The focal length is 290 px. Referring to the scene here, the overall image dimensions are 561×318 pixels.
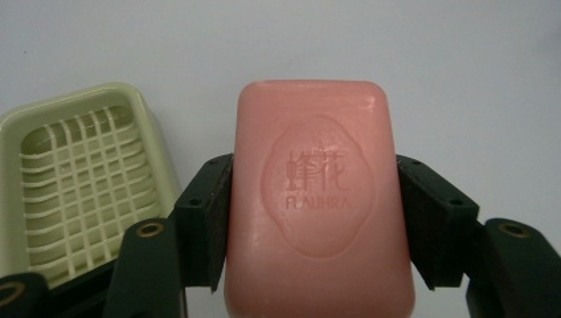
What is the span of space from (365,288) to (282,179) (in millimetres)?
35

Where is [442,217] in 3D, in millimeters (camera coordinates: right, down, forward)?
(39, 14, 69)

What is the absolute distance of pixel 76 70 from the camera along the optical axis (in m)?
0.226

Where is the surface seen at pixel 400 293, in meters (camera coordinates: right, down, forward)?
(0.031, 0.034, 0.073)

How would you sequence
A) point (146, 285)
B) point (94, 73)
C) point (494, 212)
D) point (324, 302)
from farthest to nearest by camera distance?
point (94, 73) > point (494, 212) > point (324, 302) > point (146, 285)

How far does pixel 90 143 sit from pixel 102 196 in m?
0.039

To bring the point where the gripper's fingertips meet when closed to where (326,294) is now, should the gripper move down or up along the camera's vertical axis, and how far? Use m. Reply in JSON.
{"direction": "down", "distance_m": 0.026}

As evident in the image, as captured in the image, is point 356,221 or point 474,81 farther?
point 474,81

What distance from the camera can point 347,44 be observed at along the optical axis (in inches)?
10.11

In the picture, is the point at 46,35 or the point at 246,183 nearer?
the point at 246,183

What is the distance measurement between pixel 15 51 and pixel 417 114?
0.326 metres

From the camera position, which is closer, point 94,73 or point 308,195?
point 308,195

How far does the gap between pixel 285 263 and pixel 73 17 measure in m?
0.300

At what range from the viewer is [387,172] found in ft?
0.273

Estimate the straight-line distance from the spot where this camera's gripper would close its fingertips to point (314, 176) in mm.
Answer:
33

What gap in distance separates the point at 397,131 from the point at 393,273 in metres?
0.161

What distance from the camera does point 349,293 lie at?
7.2 cm

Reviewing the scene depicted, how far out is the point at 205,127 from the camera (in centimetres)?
20.8

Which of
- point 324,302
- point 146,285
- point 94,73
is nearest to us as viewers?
point 146,285

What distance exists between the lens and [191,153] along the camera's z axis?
198 millimetres

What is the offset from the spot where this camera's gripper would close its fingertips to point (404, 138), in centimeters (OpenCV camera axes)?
(8.2, -2.3, 9.9)

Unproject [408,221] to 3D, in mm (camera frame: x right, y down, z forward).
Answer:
(37, 18, 83)

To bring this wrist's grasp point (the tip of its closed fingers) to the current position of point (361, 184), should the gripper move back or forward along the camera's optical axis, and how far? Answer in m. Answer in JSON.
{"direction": "back", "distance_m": 0.033}

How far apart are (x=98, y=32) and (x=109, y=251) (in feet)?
0.644

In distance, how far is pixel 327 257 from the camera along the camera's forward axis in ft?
0.243

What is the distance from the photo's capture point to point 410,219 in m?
0.082

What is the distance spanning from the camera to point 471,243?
0.068 m
